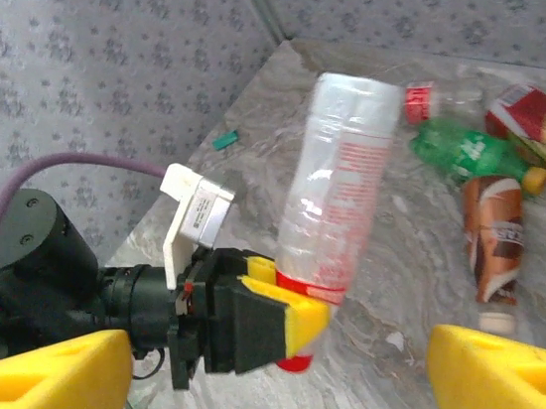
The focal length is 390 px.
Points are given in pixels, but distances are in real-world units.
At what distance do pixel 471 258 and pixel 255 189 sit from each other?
35.8 centimetres

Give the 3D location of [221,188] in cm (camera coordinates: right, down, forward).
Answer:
(-3.2, -1.0, 24.2)

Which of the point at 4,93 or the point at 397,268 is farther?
the point at 4,93

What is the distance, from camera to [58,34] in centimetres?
59.5

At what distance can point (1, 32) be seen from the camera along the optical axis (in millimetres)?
548

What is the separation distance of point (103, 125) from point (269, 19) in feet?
1.368

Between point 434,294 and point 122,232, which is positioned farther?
point 122,232

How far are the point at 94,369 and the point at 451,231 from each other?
47.2 cm

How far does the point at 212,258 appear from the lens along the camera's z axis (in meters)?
0.280

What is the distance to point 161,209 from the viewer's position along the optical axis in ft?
2.464

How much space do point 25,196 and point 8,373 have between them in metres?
0.184

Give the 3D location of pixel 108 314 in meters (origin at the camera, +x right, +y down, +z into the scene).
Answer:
(-0.109, 0.072, 0.256)

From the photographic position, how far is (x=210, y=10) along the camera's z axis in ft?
2.461

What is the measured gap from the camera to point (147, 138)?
29.94 inches

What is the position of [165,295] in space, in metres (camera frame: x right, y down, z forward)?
(-0.071, 0.060, 0.256)

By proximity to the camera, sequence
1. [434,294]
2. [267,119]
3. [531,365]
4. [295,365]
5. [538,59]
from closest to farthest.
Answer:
[531,365] → [295,365] → [434,294] → [538,59] → [267,119]

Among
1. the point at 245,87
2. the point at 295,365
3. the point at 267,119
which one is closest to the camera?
the point at 295,365

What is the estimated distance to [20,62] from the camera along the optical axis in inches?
22.62

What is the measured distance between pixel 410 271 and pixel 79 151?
1.898 feet

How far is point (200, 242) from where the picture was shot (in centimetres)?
24.3

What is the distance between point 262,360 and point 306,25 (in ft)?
2.410

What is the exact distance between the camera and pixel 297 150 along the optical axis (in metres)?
0.662

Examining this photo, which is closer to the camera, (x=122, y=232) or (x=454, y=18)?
(x=454, y=18)
